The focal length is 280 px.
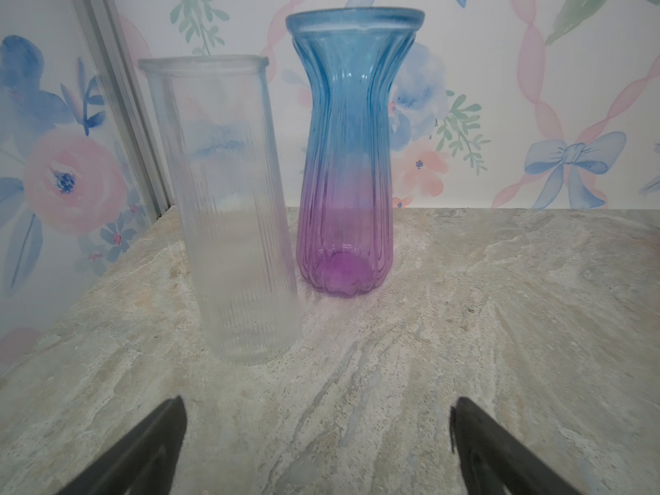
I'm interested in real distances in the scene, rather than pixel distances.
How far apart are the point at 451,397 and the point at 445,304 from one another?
98mm

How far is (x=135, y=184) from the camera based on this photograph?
0.445m

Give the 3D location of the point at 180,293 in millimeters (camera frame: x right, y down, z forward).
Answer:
(-164, 47, 296)

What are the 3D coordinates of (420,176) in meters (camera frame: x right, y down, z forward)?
(0.152, -0.113, 0.483)

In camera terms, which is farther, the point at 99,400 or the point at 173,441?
the point at 99,400

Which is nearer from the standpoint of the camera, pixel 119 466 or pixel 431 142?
pixel 119 466

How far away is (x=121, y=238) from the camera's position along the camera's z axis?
41.8 cm

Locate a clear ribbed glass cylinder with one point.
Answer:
[227, 215]

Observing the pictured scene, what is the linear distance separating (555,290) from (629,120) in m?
0.327

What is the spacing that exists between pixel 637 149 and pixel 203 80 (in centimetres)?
63.8

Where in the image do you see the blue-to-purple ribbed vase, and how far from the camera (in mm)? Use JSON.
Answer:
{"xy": [345, 171], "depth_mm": 240}

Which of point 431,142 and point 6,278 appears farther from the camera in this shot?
point 431,142

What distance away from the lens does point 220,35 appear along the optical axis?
38.5 centimetres

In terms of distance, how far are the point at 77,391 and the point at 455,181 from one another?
54.1 cm

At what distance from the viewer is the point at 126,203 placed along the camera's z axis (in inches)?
16.91

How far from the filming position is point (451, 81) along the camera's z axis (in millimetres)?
417

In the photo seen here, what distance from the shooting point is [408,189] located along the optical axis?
49.5cm

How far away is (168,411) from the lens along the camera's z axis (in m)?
0.080

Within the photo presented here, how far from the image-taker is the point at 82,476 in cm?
5.8
